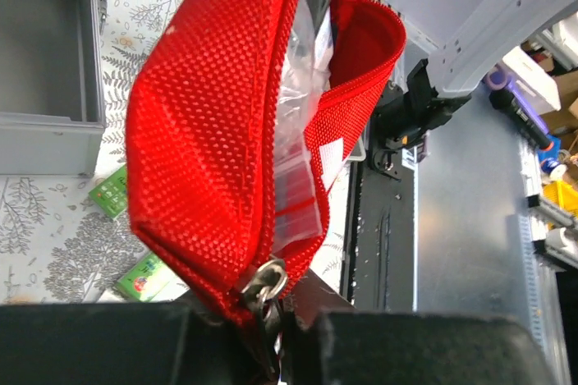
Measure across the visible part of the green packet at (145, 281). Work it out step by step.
Physical size ~ 3.5 cm
Opposite edges: (132, 268), (157, 293)
Size in pixels = sqrt((157 - 132)**2 + (293 - 268)**2) = 35 px
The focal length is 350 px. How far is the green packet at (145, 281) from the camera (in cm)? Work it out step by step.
Depth = focal length * physical size / size in pixels = 350 * 3.5 / 35 = 35.0 cm
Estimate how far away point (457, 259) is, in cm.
62.6
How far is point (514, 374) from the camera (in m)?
0.030
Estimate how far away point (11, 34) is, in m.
0.360
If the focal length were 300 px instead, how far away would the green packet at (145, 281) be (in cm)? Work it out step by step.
Depth = focal length * physical size / size in pixels = 300 * 3.5 / 35 = 30.0 cm
